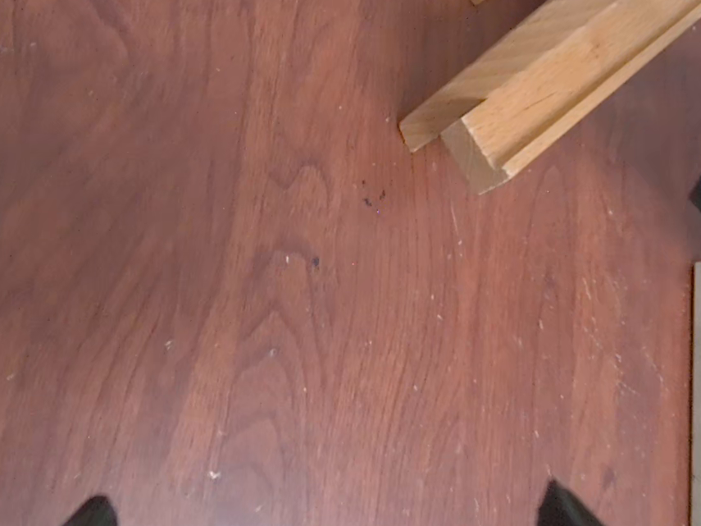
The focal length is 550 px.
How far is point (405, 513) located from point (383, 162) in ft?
0.438

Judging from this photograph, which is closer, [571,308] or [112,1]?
[112,1]

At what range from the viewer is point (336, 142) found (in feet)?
0.746

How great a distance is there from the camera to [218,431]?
0.653 ft

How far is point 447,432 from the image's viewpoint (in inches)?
9.65

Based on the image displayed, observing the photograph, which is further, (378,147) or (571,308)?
(571,308)

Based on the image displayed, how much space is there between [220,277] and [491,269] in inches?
5.06

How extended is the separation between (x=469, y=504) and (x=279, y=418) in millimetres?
94

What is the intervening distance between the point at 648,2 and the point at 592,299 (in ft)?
0.462

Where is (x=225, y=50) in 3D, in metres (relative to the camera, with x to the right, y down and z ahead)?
(-0.050, -0.078, 0.206)

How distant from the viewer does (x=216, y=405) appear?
0.654 feet

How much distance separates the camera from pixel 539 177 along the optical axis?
0.921 ft

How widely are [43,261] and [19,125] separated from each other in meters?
0.042

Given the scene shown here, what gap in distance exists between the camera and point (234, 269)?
0.205m

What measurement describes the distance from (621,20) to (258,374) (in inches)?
8.73

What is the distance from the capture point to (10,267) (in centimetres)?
17.0

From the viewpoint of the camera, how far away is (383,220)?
23.6cm

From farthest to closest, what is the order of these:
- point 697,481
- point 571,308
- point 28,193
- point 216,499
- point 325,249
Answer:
point 697,481
point 571,308
point 325,249
point 216,499
point 28,193

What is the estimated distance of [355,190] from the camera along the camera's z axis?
0.756ft

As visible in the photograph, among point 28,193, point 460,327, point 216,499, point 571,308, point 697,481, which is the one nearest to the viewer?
point 28,193

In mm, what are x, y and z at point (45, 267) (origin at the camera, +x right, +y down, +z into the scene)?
(-98, 1, 175)

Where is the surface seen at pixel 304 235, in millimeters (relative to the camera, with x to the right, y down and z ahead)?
(-19, -11, 219)

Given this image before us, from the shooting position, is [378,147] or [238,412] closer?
[238,412]
